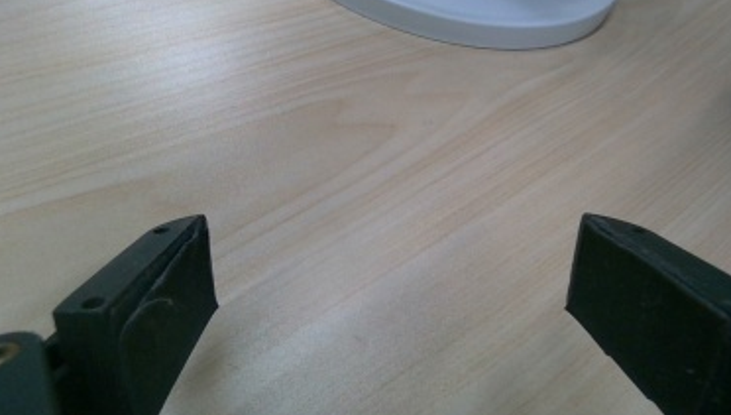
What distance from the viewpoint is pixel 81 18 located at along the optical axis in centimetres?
17.4

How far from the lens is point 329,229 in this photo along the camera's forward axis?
0.444 feet

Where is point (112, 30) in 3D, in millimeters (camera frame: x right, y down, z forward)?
(-106, -74, 173)

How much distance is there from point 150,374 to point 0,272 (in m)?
0.08

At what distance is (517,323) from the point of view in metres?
0.13

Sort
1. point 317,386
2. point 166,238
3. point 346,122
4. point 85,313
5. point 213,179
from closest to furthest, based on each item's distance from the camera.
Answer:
point 85,313 < point 166,238 < point 317,386 < point 213,179 < point 346,122

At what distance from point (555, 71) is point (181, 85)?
0.556 ft

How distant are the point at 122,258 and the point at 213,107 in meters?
0.10

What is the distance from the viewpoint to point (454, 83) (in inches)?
7.45

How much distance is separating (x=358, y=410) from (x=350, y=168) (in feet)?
0.26

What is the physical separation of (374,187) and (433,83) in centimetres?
6.6

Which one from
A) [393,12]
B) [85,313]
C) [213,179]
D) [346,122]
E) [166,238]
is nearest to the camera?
[85,313]

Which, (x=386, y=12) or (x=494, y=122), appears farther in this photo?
(x=386, y=12)

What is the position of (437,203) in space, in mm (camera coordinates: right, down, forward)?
(25, -1, 149)

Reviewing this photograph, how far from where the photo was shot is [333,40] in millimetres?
193

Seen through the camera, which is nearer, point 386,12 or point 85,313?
point 85,313

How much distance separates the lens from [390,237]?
138 mm

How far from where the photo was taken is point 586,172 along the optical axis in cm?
17.0

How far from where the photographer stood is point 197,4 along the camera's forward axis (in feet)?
0.63

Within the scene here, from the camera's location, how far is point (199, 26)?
184 millimetres

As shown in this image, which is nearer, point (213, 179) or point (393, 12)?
point (213, 179)

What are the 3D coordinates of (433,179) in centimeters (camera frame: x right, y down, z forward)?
(2.4, -1.0, 15.5)

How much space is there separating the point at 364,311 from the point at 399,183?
0.05 m
